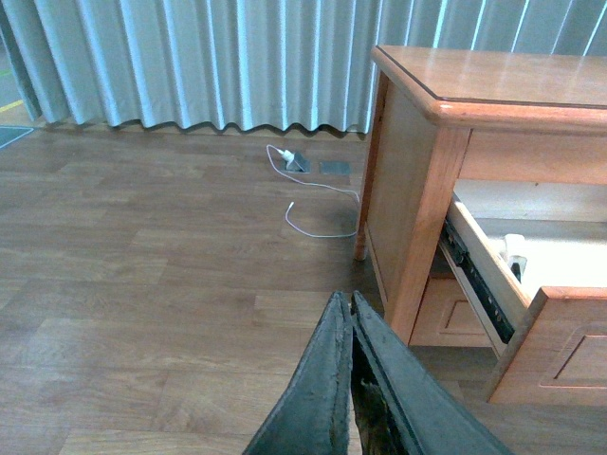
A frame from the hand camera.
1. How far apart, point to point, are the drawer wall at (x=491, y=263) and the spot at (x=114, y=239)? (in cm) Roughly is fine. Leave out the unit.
97
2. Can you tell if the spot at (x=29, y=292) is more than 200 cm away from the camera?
No
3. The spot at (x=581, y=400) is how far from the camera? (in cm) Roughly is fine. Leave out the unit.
35
